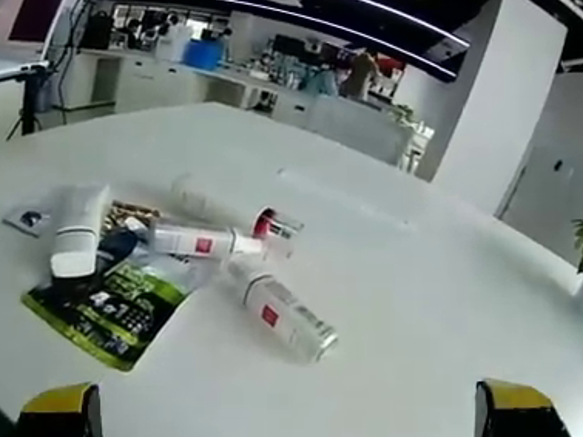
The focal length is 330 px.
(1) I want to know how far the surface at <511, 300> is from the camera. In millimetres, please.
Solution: 472 millimetres.
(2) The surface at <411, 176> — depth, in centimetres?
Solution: 108.1 centimetres.
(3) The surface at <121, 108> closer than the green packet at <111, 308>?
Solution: No.
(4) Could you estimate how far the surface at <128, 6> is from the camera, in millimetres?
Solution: 4135 millimetres.
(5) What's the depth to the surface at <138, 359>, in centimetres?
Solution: 18.6 centimetres.
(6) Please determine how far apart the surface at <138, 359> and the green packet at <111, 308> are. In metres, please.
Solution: 0.052 metres.
